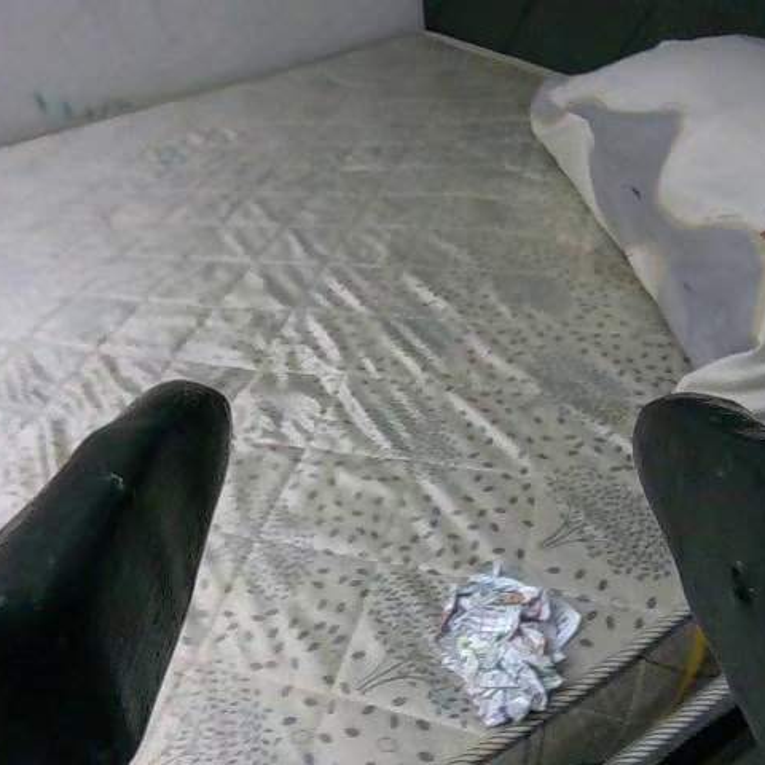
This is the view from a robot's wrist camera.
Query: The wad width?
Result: Approximately 7.2 centimetres
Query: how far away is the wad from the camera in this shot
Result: Approximately 39.0 centimetres
